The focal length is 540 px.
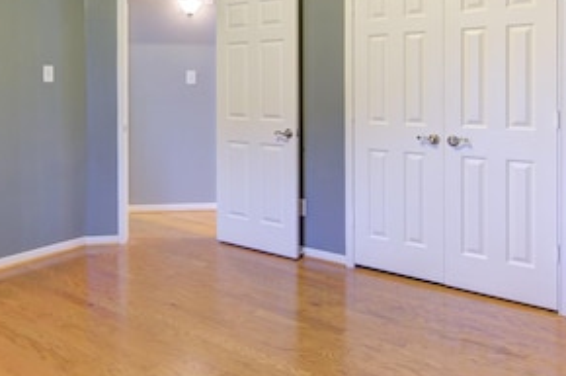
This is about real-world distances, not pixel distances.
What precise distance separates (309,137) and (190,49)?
232 centimetres

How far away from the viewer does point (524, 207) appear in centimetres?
317

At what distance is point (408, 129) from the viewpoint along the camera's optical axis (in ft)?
11.4

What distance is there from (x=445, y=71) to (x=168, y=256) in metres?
2.31

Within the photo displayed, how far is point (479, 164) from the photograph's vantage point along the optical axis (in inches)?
129

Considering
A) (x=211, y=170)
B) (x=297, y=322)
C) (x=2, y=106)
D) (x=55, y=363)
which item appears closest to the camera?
(x=55, y=363)

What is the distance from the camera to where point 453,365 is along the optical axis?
2553 mm

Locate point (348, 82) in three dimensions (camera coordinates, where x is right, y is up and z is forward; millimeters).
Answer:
(438, 739, 3660)

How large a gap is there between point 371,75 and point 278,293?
5.01ft

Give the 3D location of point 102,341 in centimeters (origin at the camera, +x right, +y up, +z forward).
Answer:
(-87, -72, 264)

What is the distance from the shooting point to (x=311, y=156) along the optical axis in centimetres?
394

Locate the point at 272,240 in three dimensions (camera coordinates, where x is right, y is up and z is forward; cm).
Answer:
(-10, -36, 409)

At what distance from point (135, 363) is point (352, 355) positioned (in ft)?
3.18

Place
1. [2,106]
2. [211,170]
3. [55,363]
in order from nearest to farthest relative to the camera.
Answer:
1. [55,363]
2. [2,106]
3. [211,170]

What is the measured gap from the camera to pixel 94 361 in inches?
96.6

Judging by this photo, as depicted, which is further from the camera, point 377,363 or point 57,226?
point 57,226

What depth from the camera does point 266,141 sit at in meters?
4.02

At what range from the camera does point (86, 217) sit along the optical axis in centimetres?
416

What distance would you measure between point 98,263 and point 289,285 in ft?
4.46

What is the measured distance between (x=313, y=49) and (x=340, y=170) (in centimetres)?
89

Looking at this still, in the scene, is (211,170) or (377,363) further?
(211,170)

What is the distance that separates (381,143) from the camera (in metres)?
3.61
